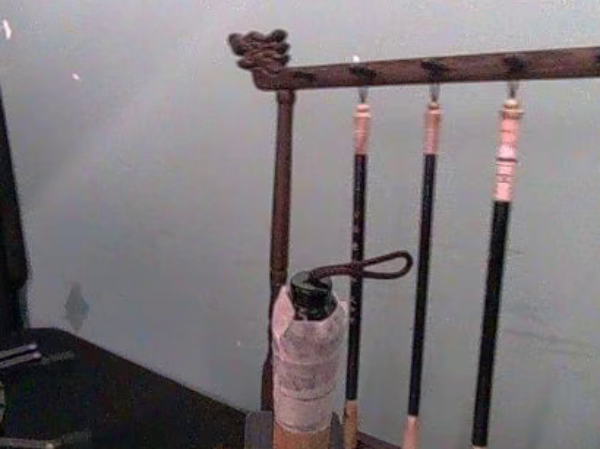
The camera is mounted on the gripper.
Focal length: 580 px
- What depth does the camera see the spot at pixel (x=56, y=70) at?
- Close to 0.778 meters.
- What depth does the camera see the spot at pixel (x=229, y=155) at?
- Close to 0.592 meters.
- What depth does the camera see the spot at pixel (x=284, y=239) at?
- Close to 0.392 meters.
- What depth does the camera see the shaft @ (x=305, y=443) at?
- Close to 0.120 meters.
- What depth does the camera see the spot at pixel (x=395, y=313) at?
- Close to 0.495 meters.
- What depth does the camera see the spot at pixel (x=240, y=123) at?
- Close to 0.578 meters.
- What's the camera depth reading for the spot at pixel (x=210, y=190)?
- Roughly 0.619 meters.
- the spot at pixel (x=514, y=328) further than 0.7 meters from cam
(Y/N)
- N
